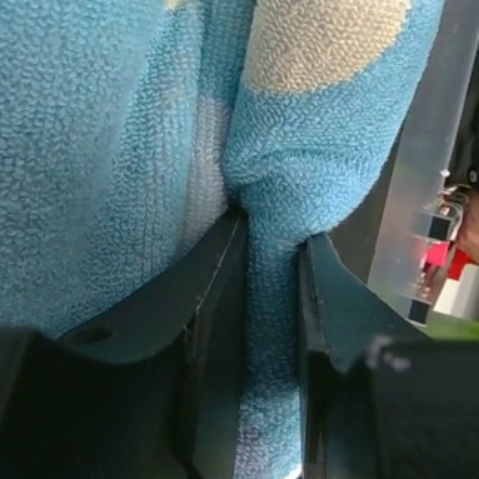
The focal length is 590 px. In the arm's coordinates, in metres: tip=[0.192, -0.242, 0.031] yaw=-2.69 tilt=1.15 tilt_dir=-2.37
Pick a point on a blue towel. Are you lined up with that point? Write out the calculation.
Blue towel: at (67, 68)
Spot straight below the gripper: (225, 213)
Offset right in the image ≈ -0.039 m
Offset up in the image ≈ 0.058 m
Image right, in the arm's axes = (cos(yaw), sin(yaw)) = (cos(-2.69), sin(-2.69)) = (-0.900, -0.436)
Image up, in the arm's axes = (-sin(yaw), cos(yaw)) = (0.436, -0.900)
Move = offset right × image right + offset up × image up = -0.039 × (-0.900, -0.436) + 0.058 × (0.436, -0.900) = (0.060, -0.035) m
Target = tip + move = (0.192, -0.242) + (0.060, -0.035) = (0.252, -0.277) m
Distance to move = √(0.060² + (-0.035)²) = 0.069 m
Lined up (within 0.02 m)? 0.069 ≥ 0.02, so no
